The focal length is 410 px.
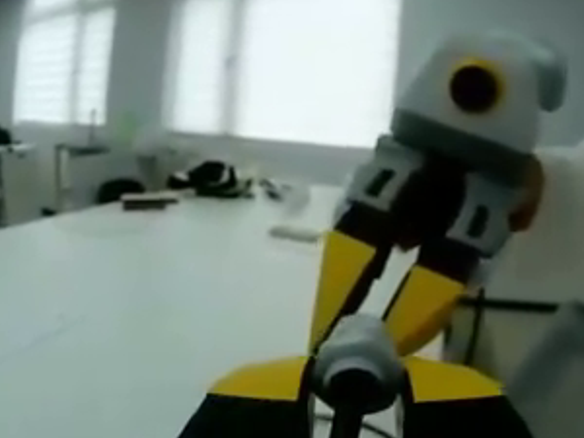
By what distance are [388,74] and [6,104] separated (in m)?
3.93

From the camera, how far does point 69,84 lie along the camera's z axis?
3.19 metres

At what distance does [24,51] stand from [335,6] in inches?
129.09

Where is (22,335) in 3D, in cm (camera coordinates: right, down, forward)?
(-44.5, 20.0, 54.9)

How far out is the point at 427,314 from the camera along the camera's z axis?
5.47 inches

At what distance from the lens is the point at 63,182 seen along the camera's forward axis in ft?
9.66

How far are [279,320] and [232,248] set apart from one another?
41.5 centimetres

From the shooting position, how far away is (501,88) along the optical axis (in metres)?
0.17

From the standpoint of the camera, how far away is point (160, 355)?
577 mm

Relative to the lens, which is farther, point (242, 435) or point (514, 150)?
point (514, 150)

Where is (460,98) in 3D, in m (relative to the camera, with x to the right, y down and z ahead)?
(0.080, -0.057, 0.179)

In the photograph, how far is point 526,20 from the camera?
1.94 metres

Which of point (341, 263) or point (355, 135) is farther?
point (355, 135)

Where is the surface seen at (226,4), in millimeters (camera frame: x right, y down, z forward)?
(-499, -1471, 2580)

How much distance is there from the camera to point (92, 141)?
10.419ft

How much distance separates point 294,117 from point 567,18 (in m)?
1.86

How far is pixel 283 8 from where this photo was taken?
2457mm

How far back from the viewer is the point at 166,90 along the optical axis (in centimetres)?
285.6

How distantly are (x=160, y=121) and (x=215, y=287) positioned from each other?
239.3 centimetres

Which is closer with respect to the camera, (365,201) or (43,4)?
(365,201)

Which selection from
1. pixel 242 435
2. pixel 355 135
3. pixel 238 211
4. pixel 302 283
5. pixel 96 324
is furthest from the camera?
pixel 355 135

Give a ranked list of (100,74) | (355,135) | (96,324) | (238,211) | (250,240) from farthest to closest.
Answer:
(100,74) > (355,135) > (238,211) > (250,240) > (96,324)

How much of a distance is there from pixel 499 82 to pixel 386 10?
2.45 meters
